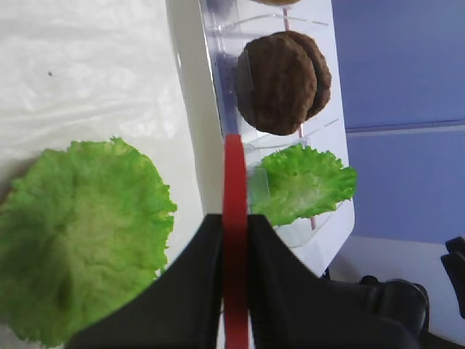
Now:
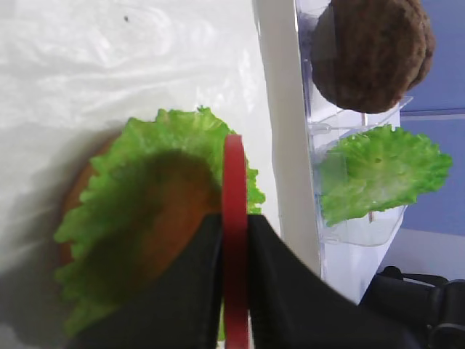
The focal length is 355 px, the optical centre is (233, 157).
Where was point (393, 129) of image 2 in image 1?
[304, 148]
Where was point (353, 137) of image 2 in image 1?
[274, 155]
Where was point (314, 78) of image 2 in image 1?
[239, 107]
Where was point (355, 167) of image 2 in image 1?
[278, 180]
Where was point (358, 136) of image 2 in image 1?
[278, 154]
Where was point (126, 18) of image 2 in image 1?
[49, 73]
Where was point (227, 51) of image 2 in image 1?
[146, 90]
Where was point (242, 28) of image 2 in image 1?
[162, 70]
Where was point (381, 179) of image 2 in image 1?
[299, 190]
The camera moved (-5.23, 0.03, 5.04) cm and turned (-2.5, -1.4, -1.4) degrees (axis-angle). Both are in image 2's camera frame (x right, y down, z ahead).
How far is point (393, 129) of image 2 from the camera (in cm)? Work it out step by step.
In image 1: (304, 148)
Lens distortion: small
Without the rotation = (304, 148) rotated by (2.5, 1.4, 1.4) degrees = (314, 134)
Disparity in x = 314 − 393 = -79 px
Pixels from centre = 314 − 233 = 81 px
Depth = (focal length × move right − pixels from centre × move ahead) / disparity = (355 × (-5.23) − 81 × 5.04) / (-79) = (-1856.65 − 408.24) / (-79) = -2264.89 / (-79) = 28.7 cm
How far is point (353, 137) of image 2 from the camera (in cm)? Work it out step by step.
In image 1: (274, 155)
Lens distortion: small
Without the rotation = (274, 155) rotated by (2.5, 1.4, 1.4) degrees = (283, 141)
Disparity in x = 283 − 353 = -70 px
Pixels from centre = 283 − 233 = 50 px
Depth = (focal length × move right − pixels from centre × move ahead) / disparity = (355 × (-5.23) − 50 × 5.04) / (-70) = (-1856.65 − 252) / (-70) = -2108.65 / (-70) = 30.1 cm
